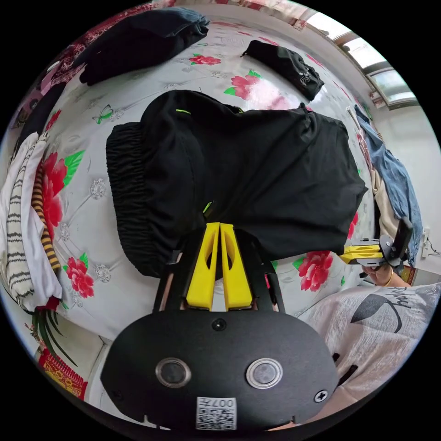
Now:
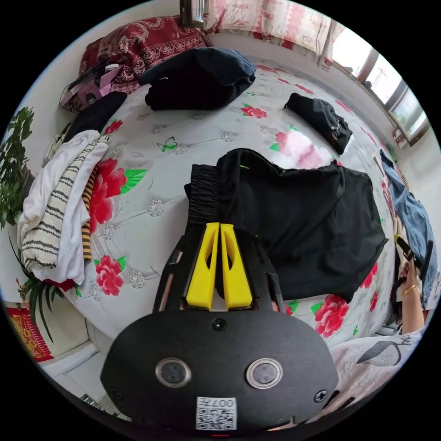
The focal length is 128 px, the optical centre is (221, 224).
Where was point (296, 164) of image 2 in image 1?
[257, 107]
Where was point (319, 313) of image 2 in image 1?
[302, 268]
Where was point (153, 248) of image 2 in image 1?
[106, 235]
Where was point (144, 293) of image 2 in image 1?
[115, 286]
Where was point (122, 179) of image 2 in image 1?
[64, 170]
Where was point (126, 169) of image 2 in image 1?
[65, 157]
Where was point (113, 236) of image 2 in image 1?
[69, 235]
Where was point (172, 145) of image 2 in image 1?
[107, 113]
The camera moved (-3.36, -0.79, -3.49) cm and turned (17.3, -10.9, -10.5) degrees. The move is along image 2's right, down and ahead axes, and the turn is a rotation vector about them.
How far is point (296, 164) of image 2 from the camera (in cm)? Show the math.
Same point in image 1: (257, 107)
Lens distortion: too large to triangulate
Depth ≈ 28.9 cm
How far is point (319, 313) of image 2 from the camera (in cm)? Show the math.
Same point in image 1: (302, 268)
Lens distortion: too large to triangulate
Depth ≈ 20.6 cm
